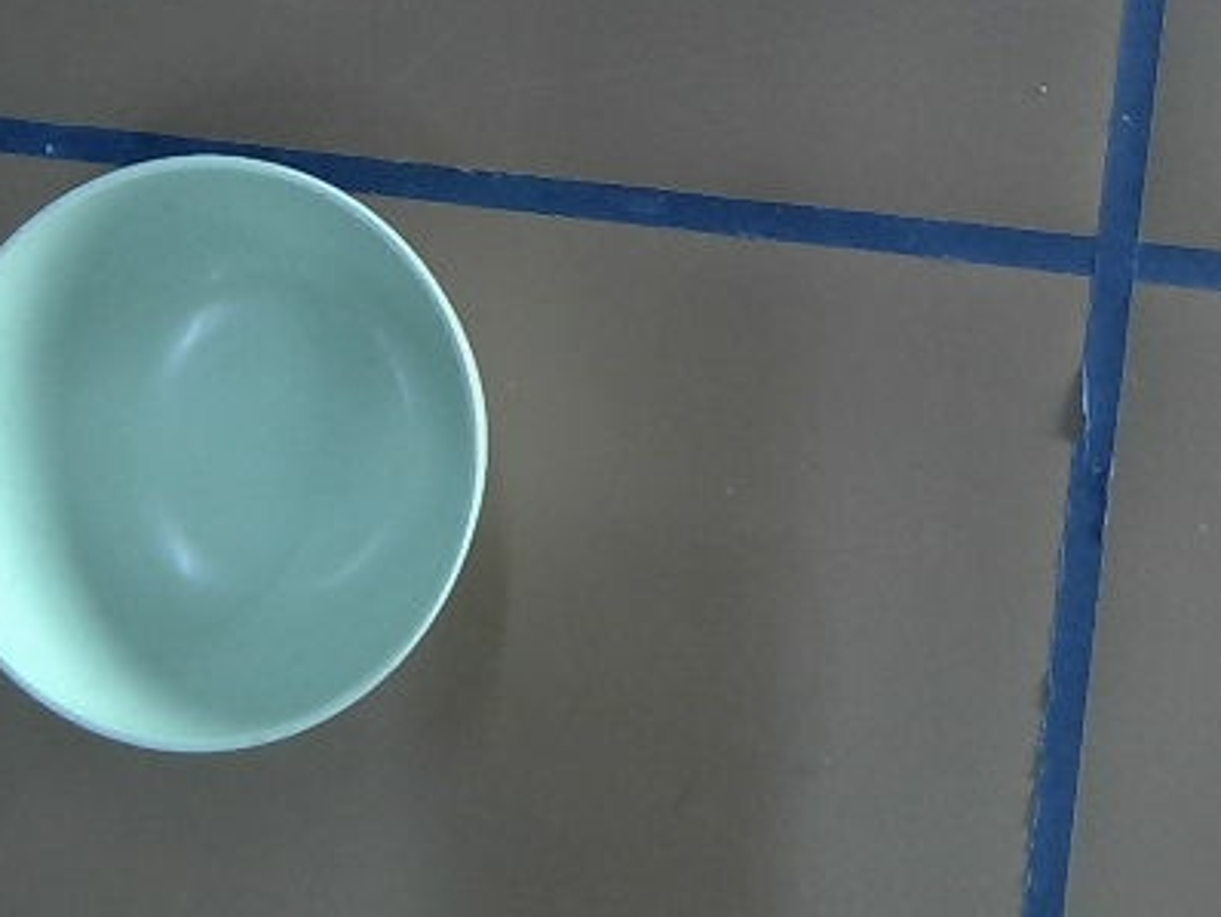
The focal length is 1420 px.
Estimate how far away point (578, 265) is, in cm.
37.7
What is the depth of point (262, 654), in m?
0.356
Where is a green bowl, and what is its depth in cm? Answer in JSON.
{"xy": [204, 421], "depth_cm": 37.8}
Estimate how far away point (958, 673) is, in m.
0.360
